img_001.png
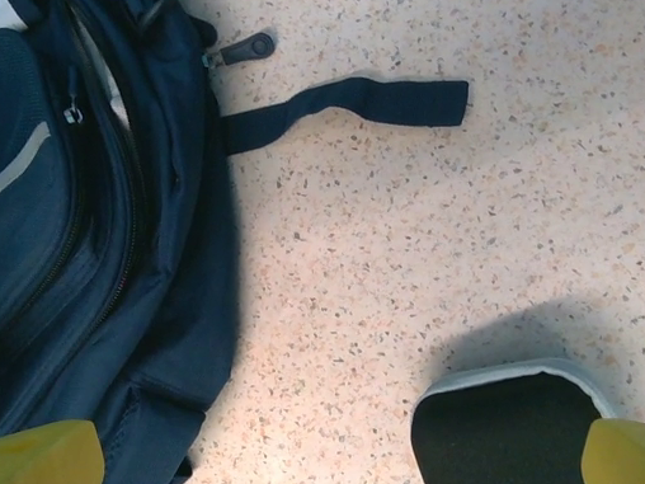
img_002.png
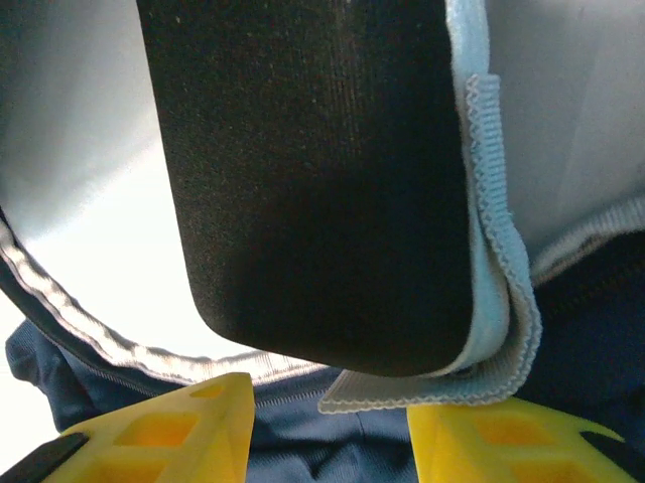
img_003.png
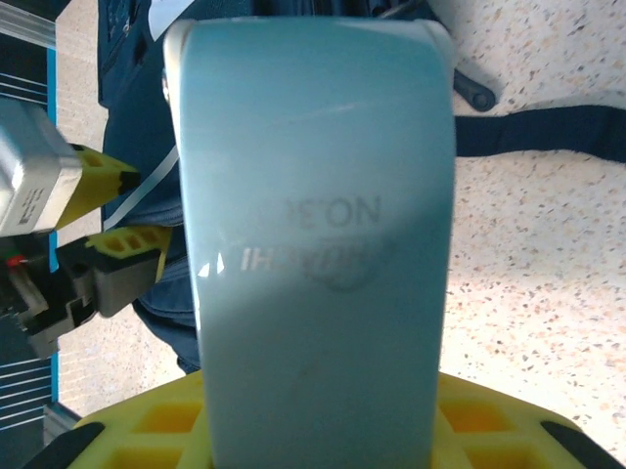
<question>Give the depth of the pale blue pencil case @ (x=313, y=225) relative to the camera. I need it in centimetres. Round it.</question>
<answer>5cm</answer>
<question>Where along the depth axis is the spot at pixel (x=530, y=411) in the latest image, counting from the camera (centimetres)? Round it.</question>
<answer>7cm</answer>
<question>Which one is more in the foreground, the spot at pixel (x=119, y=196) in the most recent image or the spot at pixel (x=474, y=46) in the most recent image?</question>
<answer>The spot at pixel (x=474, y=46) in the most recent image</answer>
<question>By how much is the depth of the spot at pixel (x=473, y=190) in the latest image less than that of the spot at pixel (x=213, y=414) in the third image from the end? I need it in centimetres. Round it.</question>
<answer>5cm</answer>
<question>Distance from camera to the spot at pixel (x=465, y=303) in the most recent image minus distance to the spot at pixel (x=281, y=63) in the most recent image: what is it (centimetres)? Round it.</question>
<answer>17cm</answer>
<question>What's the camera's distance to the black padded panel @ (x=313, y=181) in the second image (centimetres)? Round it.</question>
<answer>7cm</answer>
